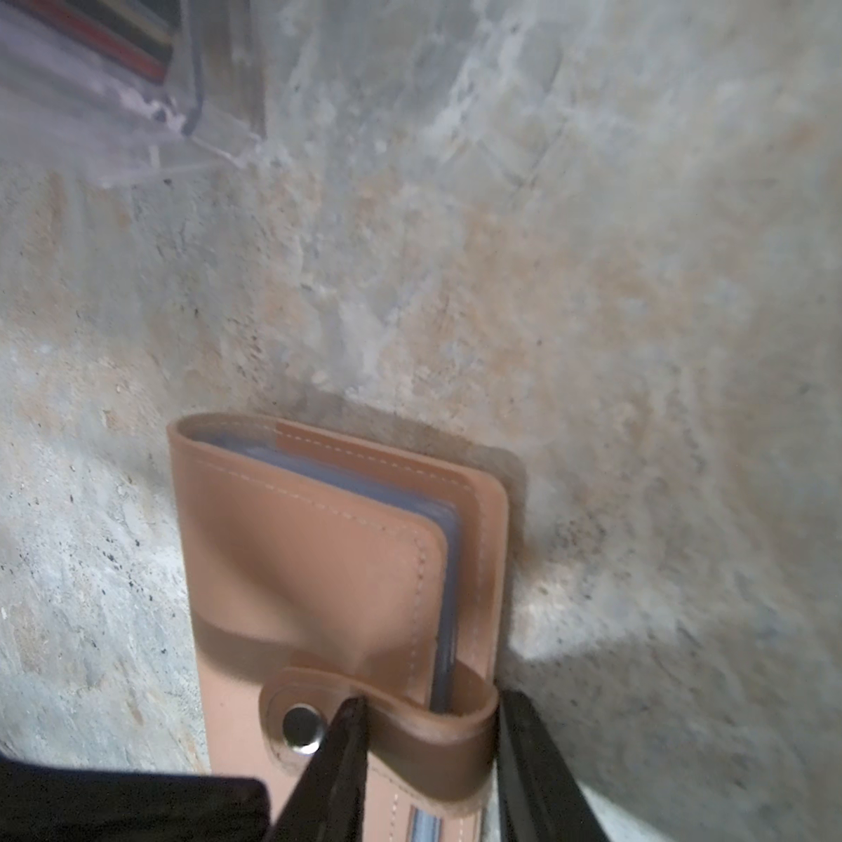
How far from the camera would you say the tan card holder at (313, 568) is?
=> roughly 10.9 cm
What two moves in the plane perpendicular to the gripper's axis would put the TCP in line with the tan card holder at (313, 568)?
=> 2.7 cm left, then 1.6 cm up
